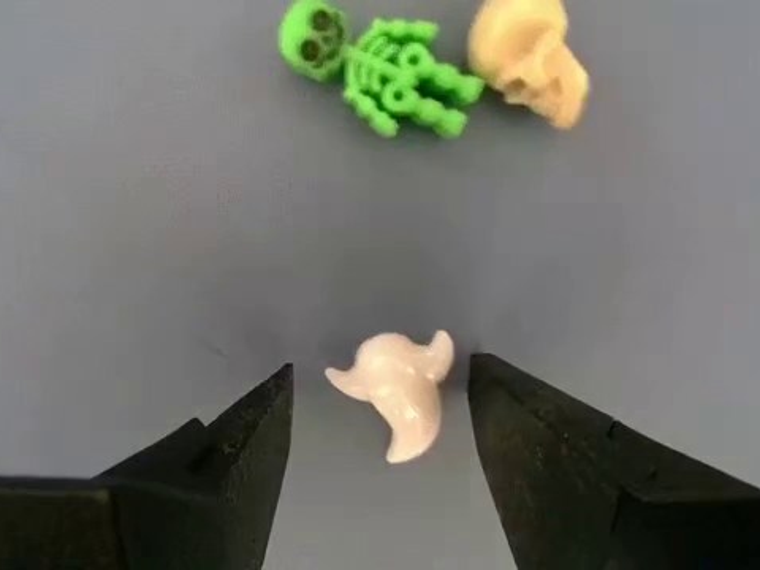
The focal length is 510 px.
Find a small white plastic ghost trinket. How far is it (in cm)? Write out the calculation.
Location: (396, 390)
Edges: (373, 336), (439, 427)
Apparent size = sqrt((439 - 373)^2 + (427 - 336)^2) = 112 px
Physical size ≈ 2.3 cm
Distance from the camera = focal length * physical size / apparent size = 510 * 2.3 / 112 = 10.5 cm
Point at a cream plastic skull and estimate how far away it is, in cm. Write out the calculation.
Location: (531, 59)
Edges: (469, 64), (580, 64)
Apparent size = 580 - 469 = 111 px
Physical size ≈ 1.7 cm
Distance from the camera = focal length * physical size / apparent size = 510 * 1.7 / 111 = 7.8 cm
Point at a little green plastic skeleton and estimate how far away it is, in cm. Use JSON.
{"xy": [377, 72], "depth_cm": 8.4}
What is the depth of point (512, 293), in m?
0.11
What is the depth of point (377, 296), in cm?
10.6
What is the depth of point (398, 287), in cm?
10.5
